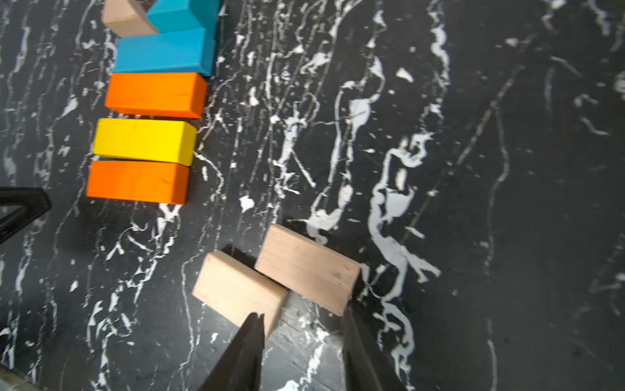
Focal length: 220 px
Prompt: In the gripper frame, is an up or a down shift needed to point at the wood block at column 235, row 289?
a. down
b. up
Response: a. down

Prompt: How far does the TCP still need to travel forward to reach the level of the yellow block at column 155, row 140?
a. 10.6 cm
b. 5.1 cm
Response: a. 10.6 cm

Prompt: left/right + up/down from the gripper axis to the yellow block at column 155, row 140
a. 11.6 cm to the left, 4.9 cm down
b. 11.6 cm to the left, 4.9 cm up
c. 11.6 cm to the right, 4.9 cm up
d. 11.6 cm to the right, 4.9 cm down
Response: b. 11.6 cm to the left, 4.9 cm up

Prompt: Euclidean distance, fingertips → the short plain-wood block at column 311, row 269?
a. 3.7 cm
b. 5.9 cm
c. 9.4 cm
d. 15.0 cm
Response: a. 3.7 cm

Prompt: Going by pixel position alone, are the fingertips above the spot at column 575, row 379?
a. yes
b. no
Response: a. yes

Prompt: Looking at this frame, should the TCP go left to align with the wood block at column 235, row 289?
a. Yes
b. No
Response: a. Yes

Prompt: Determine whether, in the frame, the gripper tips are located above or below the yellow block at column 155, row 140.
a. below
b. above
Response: a. below

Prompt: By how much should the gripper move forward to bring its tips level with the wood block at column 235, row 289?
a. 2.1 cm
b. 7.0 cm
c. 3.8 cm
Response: c. 3.8 cm

